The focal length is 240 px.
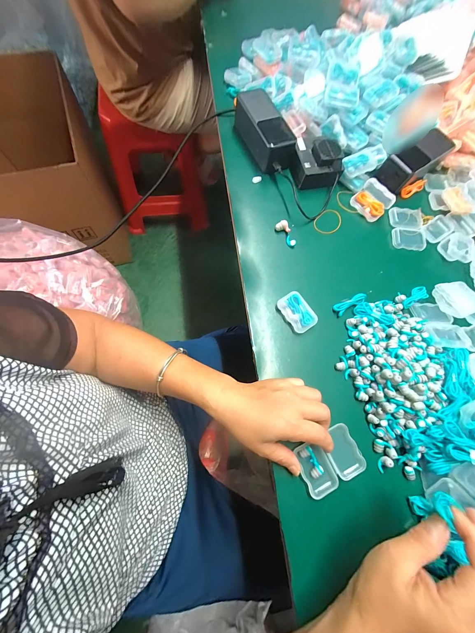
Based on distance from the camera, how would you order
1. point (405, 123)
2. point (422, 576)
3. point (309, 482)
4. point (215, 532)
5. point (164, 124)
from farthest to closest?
point (164, 124) > point (405, 123) > point (215, 532) > point (309, 482) > point (422, 576)

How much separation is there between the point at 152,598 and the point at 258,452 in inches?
11.35

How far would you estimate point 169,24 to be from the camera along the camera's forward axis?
0.470 metres

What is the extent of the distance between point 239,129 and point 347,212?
0.235 m

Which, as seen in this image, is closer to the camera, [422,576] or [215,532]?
[422,576]

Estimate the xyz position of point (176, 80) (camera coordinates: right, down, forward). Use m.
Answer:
(-0.146, -0.565, 0.573)

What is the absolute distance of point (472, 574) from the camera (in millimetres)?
171

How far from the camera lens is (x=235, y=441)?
1.716ft

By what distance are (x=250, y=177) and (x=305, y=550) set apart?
1.669 ft

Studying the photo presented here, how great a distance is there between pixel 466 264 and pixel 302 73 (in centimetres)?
42.7

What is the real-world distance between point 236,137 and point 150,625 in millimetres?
1355

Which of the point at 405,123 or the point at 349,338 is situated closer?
the point at 349,338

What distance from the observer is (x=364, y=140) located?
414 mm

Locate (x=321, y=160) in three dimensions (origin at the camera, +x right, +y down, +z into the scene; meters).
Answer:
(0.131, -0.243, 0.374)

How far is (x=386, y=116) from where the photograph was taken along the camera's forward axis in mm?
415

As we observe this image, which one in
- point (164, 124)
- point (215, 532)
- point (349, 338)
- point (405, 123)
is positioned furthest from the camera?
point (164, 124)

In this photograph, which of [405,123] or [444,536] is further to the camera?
[405,123]

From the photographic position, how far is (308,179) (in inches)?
15.37

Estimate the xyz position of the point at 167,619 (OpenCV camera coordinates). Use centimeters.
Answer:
(-21.8, 94.5, 74.8)

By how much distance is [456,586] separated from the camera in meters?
0.172

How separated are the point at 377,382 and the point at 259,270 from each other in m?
0.214

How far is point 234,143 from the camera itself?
1.385ft

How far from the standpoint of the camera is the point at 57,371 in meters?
0.239
